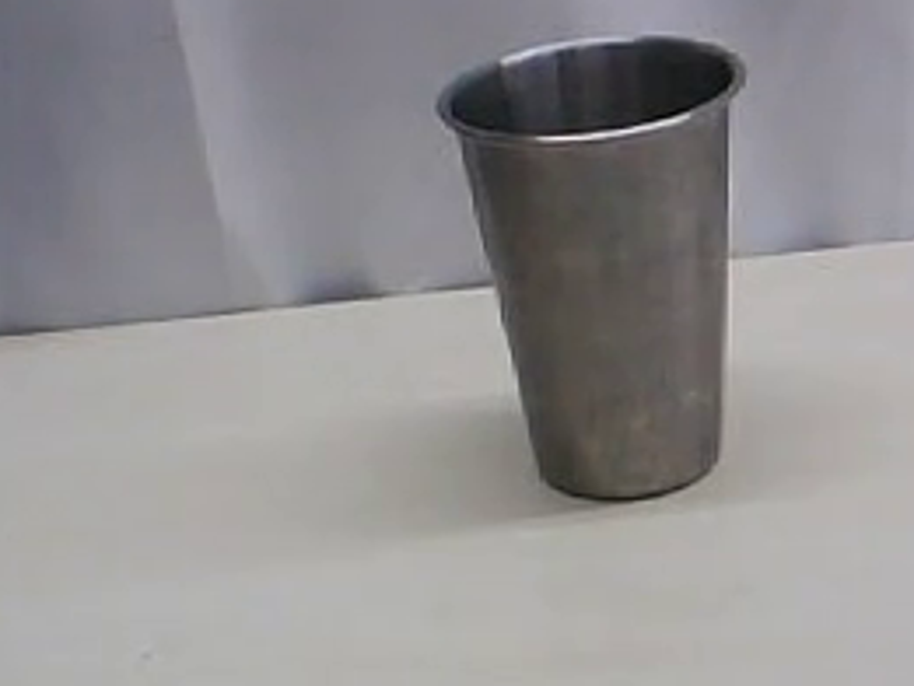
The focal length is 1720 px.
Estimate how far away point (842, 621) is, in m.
0.470
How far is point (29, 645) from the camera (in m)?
0.506
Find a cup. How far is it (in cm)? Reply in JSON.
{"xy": [597, 264], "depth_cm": 48.3}
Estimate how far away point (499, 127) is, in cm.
53.4
